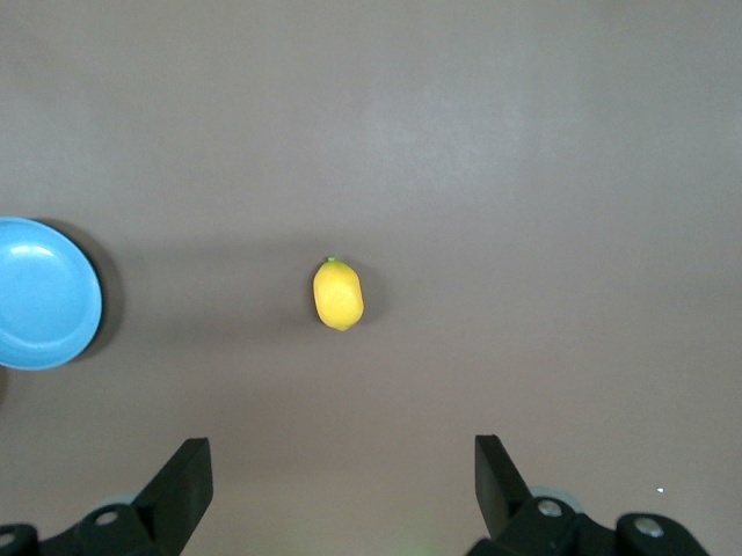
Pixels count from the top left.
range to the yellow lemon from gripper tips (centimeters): 39.1
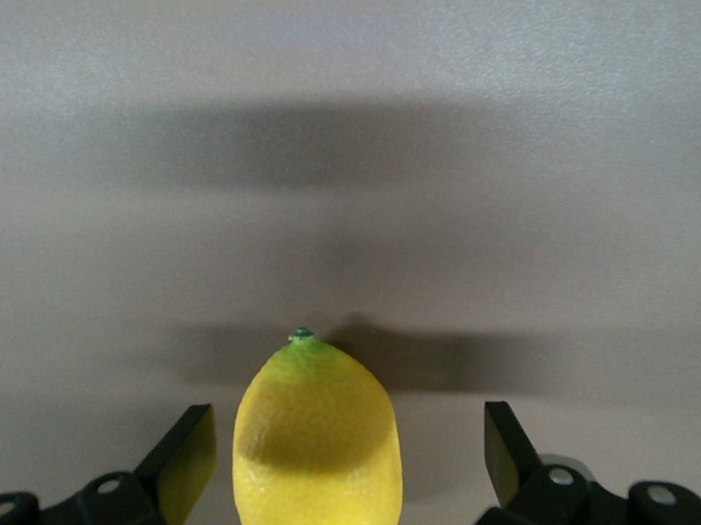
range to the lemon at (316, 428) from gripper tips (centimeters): 1.5
